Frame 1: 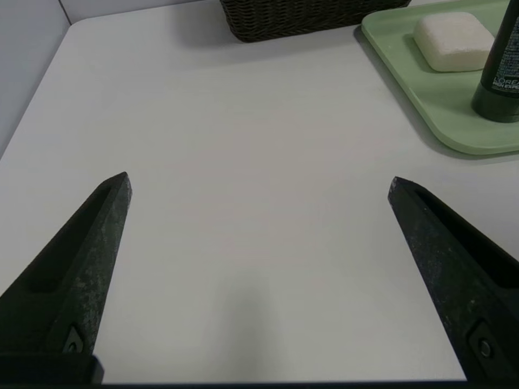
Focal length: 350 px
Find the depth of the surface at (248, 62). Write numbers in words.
Forty-three centimetres
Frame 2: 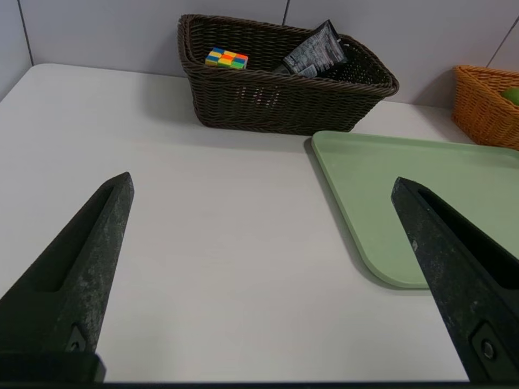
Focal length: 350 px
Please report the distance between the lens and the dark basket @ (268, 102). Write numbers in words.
Forty-seven centimetres
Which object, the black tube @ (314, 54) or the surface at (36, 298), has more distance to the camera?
The black tube @ (314, 54)
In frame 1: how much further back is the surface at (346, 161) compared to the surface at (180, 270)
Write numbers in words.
Six centimetres
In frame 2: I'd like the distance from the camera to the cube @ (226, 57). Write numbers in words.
Fifty-one centimetres
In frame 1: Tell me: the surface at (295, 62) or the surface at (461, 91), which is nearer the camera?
The surface at (461, 91)
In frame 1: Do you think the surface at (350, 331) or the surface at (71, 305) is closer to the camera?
The surface at (71, 305)
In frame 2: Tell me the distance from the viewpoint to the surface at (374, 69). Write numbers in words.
Fifty-three centimetres
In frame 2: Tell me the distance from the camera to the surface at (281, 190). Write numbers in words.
Forty-two centimetres
